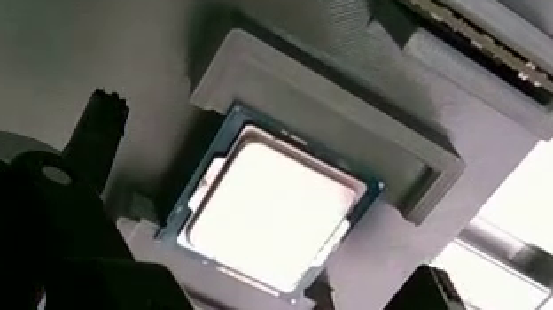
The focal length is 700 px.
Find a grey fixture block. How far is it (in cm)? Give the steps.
Location: (254, 71)
Endpoints: (211, 58), (450, 186)
Size in pixels = sqrt((450 - 211)^2 + (186 - 58)^2) = 271 px
True size ≈ 5.8 cm
Distance = focal length * true size / size in pixels = 700 * 5.8 / 271 = 15.0 cm
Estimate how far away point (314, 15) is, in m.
0.142
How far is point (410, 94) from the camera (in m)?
0.150
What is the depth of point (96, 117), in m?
0.137
